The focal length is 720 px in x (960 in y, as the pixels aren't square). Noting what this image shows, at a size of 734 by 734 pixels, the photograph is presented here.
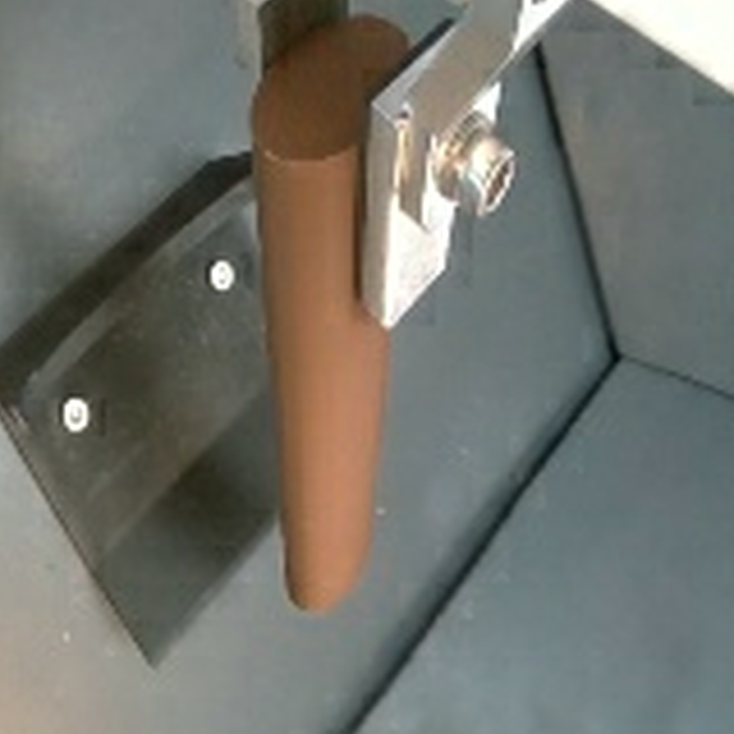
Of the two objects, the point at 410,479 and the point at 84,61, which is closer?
the point at 84,61

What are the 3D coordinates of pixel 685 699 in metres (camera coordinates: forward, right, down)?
(0.411, 0.177, 0.139)

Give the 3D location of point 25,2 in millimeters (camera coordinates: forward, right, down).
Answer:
(259, -129, -104)

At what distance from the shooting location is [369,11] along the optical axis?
35.6 cm

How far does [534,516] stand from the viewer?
1.438 feet

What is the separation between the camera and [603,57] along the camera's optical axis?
42.1cm

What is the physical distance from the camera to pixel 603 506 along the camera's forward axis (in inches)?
17.64

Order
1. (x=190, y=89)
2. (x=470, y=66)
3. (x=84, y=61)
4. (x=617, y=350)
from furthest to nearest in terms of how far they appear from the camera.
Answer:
(x=617, y=350) > (x=190, y=89) > (x=84, y=61) > (x=470, y=66)

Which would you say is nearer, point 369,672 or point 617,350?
point 369,672

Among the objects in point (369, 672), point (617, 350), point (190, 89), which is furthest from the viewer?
point (617, 350)

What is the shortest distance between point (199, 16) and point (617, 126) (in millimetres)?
257

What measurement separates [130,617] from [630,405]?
13.26 inches

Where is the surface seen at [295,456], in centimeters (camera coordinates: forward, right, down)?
(18.0, -1.8, 1.7)

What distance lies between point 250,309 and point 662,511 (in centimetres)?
28.2

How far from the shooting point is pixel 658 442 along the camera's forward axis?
0.47 meters

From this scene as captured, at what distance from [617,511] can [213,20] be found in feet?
1.04

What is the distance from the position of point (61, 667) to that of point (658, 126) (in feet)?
1.27

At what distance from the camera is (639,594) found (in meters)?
0.43

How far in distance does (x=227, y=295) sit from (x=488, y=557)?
0.20 meters

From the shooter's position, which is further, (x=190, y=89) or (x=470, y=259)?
(x=470, y=259)

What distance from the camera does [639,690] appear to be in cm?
40.9

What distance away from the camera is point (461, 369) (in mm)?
414

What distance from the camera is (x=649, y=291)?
472 millimetres
